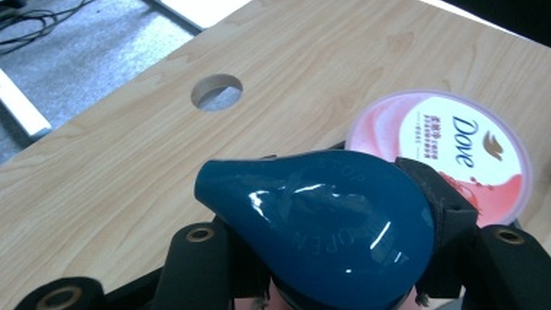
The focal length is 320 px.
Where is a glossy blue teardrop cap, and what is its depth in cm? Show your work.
Position in the image: (326, 209)
Endpoints: (268, 264), (384, 161)
Span in the image = √((384 - 268)² + (264 - 161)²) = 155 px
Physical span ≈ 3.7 cm
Depth = focal length × physical span / span in the image = 320 × 3.7 / 155 = 7.6 cm
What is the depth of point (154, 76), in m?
0.32
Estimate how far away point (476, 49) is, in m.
0.32
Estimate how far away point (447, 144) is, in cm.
17.1
